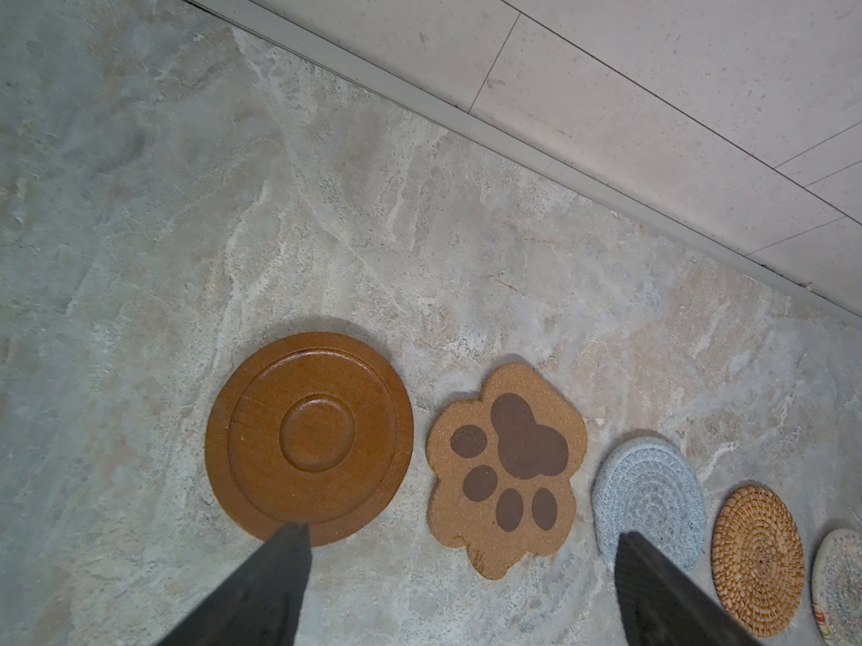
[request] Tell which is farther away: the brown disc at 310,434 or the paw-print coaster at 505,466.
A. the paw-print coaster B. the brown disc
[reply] A
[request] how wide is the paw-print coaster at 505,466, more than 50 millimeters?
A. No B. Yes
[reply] B
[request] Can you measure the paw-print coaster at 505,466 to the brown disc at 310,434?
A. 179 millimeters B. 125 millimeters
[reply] B
